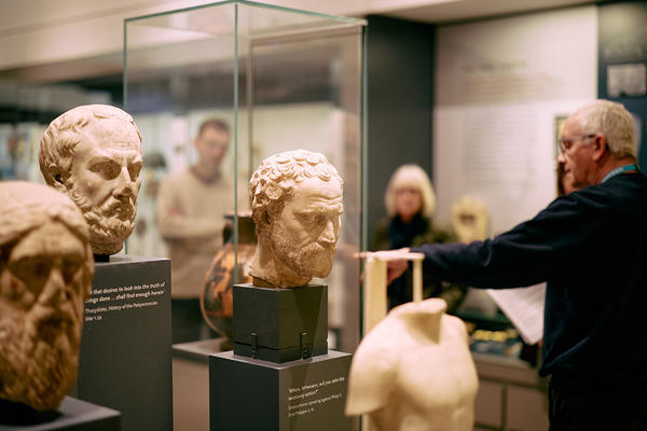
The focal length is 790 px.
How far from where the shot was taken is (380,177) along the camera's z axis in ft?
18.9

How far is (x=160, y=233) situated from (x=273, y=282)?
1.43 metres

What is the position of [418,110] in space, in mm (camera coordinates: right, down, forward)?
(728, -802, 6035)

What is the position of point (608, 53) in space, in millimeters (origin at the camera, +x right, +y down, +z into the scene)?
(1843, -1048, 5113)

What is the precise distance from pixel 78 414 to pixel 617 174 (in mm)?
2196

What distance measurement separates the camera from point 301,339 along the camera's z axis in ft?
8.61

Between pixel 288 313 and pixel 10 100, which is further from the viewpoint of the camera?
pixel 10 100

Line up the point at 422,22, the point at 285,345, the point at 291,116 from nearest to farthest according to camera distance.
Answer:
the point at 285,345, the point at 291,116, the point at 422,22

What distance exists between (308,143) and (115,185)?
7.67 feet

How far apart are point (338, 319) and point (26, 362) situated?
11.6ft

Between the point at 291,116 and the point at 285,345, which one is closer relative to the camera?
the point at 285,345

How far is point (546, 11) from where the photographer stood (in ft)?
17.8

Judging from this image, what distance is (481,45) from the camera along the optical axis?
5.83 meters

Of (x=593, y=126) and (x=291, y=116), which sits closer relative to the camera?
(x=593, y=126)

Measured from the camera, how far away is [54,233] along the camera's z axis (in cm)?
181

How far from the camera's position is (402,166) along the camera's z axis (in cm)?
591

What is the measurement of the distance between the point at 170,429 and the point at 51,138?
1.10m

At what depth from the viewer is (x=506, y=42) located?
18.6ft

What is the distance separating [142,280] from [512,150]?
3683 millimetres

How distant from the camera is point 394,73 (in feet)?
19.0

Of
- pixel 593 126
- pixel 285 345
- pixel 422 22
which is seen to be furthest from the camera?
pixel 422 22

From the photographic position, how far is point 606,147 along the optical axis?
3.14m

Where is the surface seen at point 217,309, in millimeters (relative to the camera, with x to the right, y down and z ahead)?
(-430, 382, 3203)
